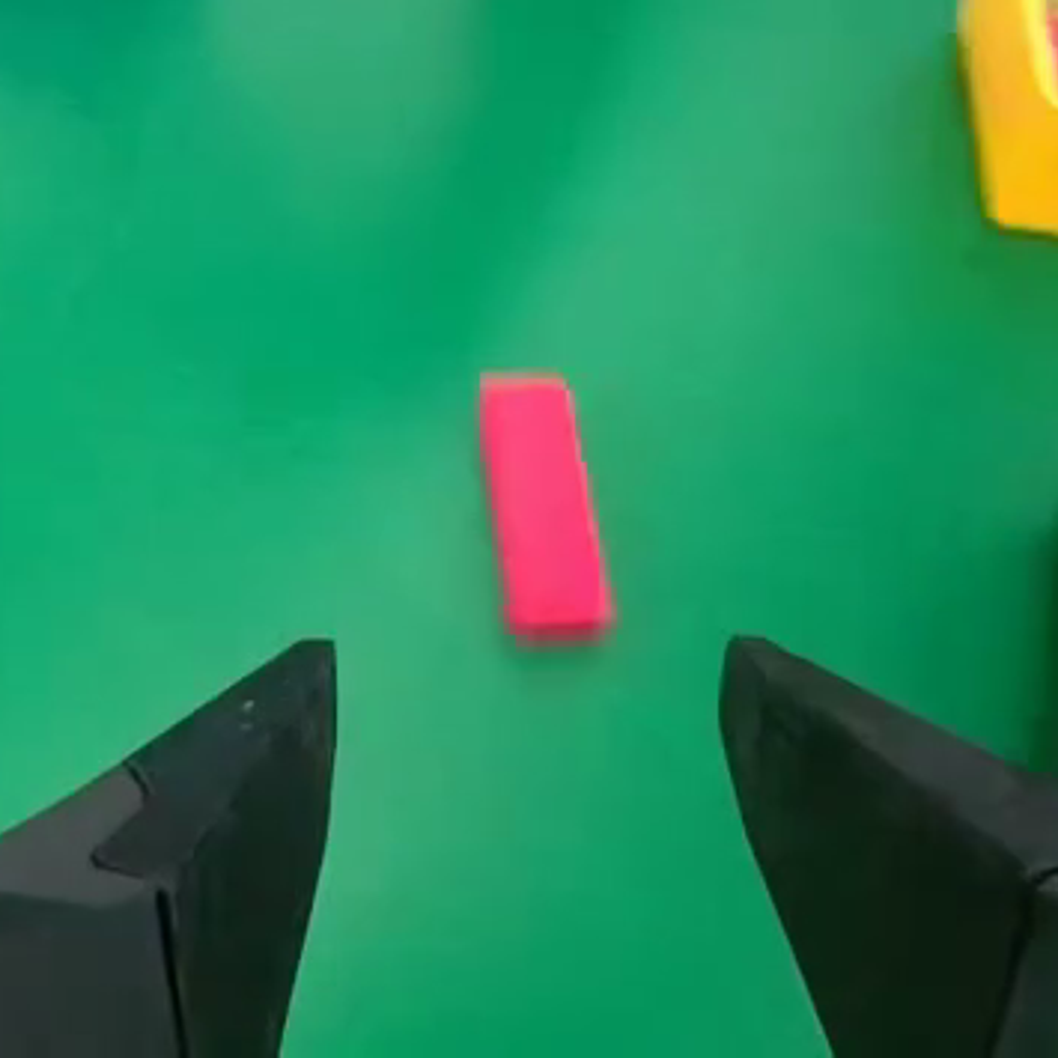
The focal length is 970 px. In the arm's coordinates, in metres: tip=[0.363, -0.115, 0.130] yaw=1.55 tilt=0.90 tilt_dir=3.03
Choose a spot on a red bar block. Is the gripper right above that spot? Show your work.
Red bar block: at (540, 508)
Spot straight below the gripper: (424, 909)
Error right in the picture ≈ 0.029 m
Error up in the picture ≈ 0.101 m
Picture right, in the arm's axes = (cos(yaw), sin(yaw)) = (cos(1.55), sin(1.55)) = (0.021, 1.000)
Picture up, in the arm's axes = (-sin(yaw), cos(yaw)) = (-1.000, 0.021)
Move = error right × picture right + error up × picture up = 0.029 × (0.021, 1.000) + 0.101 × (-1.000, 0.021) = (-0.100, 0.031) m
Target = tip + move = (0.363, -0.115) + (-0.100, 0.031) = (0.263, -0.084) m
Distance to move = √((-0.100)² + 0.031²) = 0.105 m
Lined up (within 0.02 m)? 0.105 ≥ 0.02, so no
